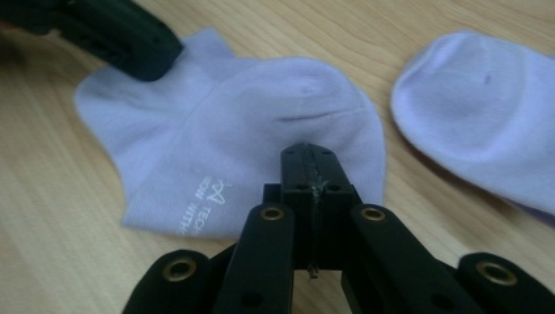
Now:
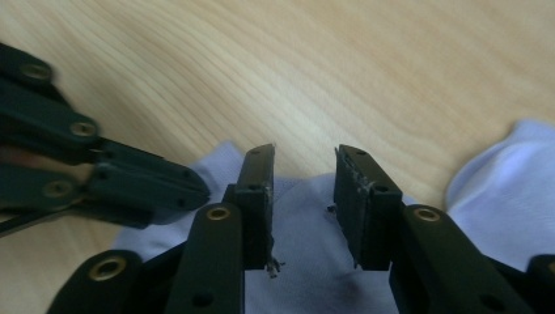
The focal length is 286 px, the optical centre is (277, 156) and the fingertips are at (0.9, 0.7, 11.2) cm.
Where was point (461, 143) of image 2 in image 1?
[408, 49]
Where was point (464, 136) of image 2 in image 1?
[410, 45]
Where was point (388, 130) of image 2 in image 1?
[346, 38]
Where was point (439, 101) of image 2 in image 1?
[390, 20]
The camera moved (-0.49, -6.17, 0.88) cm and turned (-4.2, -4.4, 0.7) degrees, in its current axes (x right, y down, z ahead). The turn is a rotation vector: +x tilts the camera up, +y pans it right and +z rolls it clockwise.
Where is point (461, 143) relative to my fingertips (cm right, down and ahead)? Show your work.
Match in image 1: (408, 49)
Lens distortion: small
With the camera's turn undone = (408, 49) rotated by (4.2, 4.4, -0.7) degrees = (439, 18)
Shift in y = 18 - 143 = -125 px
Pixels from centre = 18 - 156 = -138 px
Depth = (focal length * move down - pixels from centre * move ahead) / shift = (286 * (-6.17) - (-138) * 0.88) / (-125) = (-1764.62 - (-121.44)) / (-125) = -1643.18 / (-125) = 13.1 cm
Right of the camera = (x - centre x) * depth / focal length = (461 - 277) * 13.1 / 286 = 8.4 cm
Down from the camera = (y - centre y) * depth / focal length = (143 - 156) * 13.1 / 286 = -0.6 cm
From the fingertips = (right, down, depth) - fingertips = (8.4, -0.6, 13.1) - (0.9, 0.7, 11.2) = (7.5, -1.3, 1.9) cm
Is that point where the fingertips would close? no
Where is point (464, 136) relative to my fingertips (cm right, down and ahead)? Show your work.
Match in image 1: (410, 45)
Lens distortion: small
With the camera's turn undone = (410, 45) rotated by (4.2, 4.4, -0.7) degrees = (441, 13)
Shift in y = 13 - 136 = -123 px
Pixels from centre = 13 - 156 = -143 px
Depth = (focal length * move down - pixels from centre * move ahead) / shift = (286 * (-6.17) - (-143) * 0.88) / (-123) = (-1764.62 - (-125.84)) / (-123) = -1638.78 / (-123) = 13.3 cm
Right of the camera = (x - centre x) * depth / focal length = (464 - 277) * 13.3 / 286 = 8.7 cm
Down from the camera = (y - centre y) * depth / focal length = (136 - 156) * 13.3 / 286 = -0.9 cm
From the fingertips = (right, down, depth) - fingertips = (8.7, -0.9, 13.3) - (0.9, 0.7, 11.2) = (7.8, -1.6, 2.1) cm
Is that point where the fingertips would close? no
